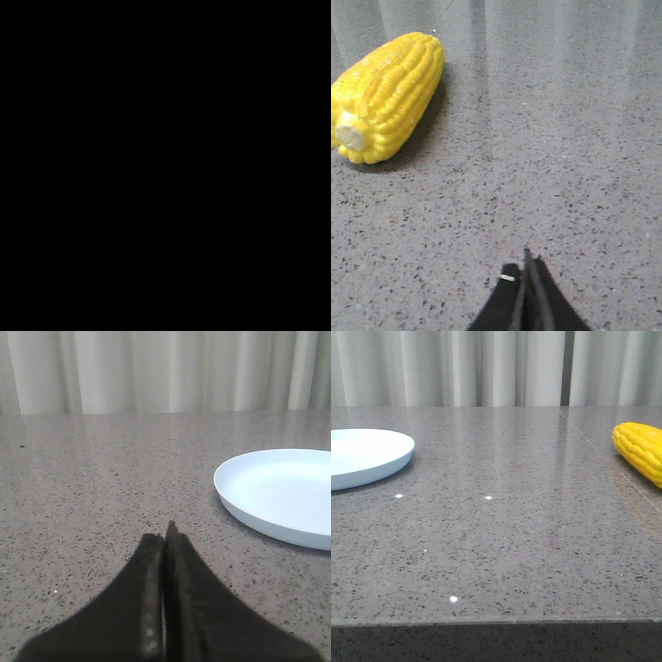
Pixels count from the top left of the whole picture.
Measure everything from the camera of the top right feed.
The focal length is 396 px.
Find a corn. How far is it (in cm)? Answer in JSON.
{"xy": [382, 95], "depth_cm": 22.5}
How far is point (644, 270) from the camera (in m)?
0.178
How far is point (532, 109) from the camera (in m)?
0.308
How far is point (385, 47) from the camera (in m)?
0.279
